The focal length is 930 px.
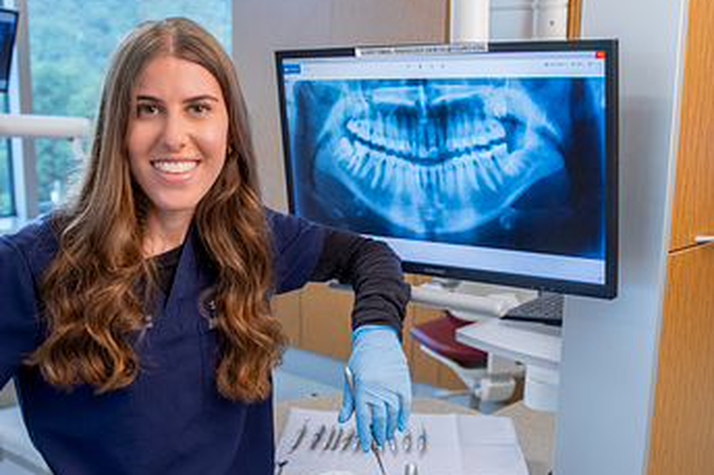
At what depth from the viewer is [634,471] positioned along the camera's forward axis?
4.74 feet

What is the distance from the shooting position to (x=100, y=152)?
1195 millimetres

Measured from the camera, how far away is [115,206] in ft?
3.83

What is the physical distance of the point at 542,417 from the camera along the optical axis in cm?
200

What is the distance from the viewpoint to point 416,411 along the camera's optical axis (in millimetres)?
1893

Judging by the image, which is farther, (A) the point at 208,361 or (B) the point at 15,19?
(B) the point at 15,19

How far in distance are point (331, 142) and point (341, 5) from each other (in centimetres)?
292

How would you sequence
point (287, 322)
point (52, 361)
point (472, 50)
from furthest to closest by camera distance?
point (287, 322) → point (472, 50) → point (52, 361)

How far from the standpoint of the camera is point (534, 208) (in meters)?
1.40

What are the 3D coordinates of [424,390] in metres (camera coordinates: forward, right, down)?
(4.42, 0.33, 0.74)

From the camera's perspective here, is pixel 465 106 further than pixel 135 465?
Yes

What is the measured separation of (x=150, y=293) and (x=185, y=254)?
2.9 inches

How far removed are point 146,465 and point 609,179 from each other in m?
0.74

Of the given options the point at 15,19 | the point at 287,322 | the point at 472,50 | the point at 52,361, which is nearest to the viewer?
the point at 52,361

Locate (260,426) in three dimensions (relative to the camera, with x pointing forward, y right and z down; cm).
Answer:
(131, -14, 27)

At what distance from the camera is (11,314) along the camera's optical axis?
1105 mm

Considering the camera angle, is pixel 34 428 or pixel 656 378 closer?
pixel 34 428

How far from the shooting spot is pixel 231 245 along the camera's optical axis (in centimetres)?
125

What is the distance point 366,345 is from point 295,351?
3.65 meters

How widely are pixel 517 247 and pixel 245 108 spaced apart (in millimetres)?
461

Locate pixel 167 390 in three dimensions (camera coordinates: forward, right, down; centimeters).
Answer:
(118, -24, 20)

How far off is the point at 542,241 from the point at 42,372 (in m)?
0.73

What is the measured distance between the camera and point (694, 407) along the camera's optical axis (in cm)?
159
